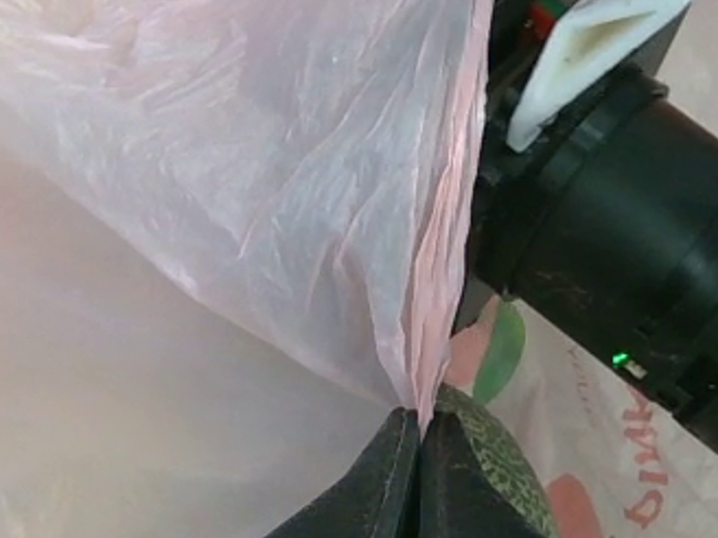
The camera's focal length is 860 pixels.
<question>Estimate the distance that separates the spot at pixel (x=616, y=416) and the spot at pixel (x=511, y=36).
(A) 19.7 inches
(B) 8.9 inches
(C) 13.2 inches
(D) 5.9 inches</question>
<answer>B</answer>
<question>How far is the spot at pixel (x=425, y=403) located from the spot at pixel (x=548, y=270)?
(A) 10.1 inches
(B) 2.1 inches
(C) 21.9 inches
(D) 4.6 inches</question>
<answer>B</answer>
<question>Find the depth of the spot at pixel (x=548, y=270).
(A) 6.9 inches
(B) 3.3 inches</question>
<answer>A</answer>
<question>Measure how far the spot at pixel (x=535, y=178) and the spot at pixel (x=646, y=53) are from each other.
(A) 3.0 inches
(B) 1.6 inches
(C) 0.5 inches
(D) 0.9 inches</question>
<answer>B</answer>
